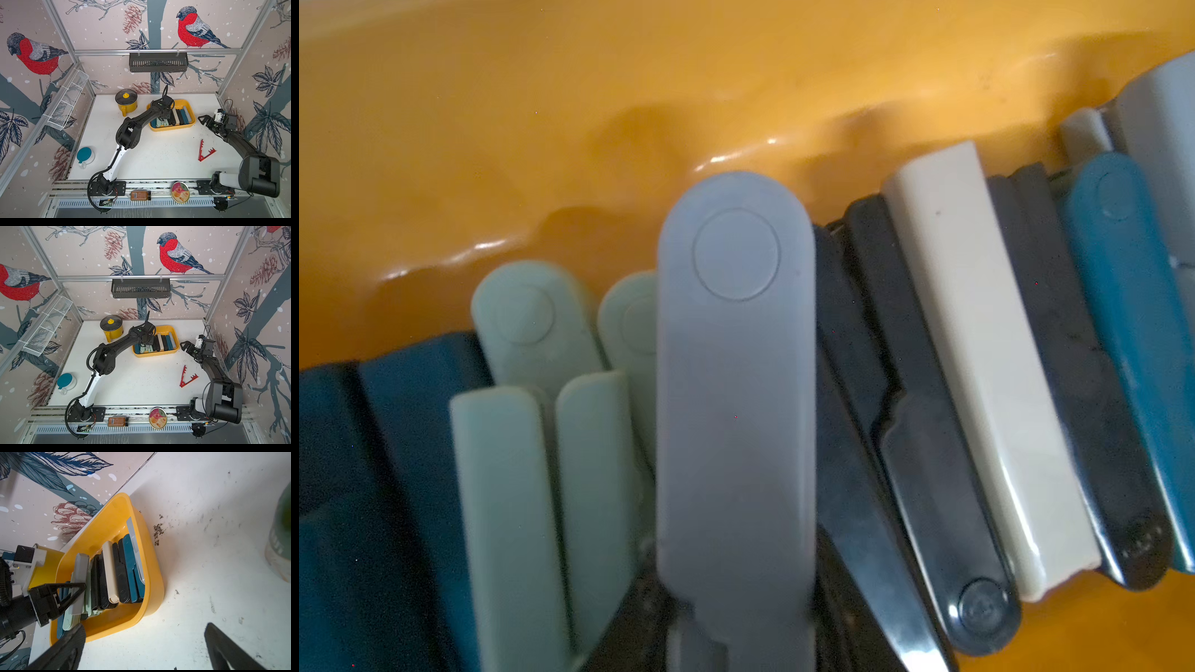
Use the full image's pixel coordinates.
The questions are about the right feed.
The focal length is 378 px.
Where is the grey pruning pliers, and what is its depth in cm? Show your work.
Pixel: (734, 378)
Edge pixels: (657, 421), (816, 421)
Span in the image = 816 - 657 = 159 px
True span ~ 3.0 cm
Depth = focal length * true span / span in the image = 378 * 3.0 / 159 = 7.1 cm
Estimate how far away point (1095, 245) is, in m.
0.129
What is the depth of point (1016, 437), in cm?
11.6
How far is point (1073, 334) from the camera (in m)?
0.128
